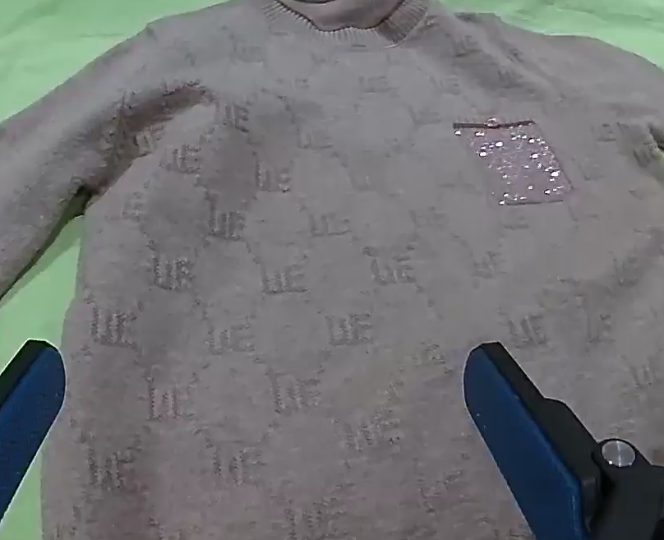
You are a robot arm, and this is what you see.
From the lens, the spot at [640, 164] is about 37.0 cm away.
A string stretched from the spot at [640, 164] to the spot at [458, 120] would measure 17.0 cm.
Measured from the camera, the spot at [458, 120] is 37.4 cm away.
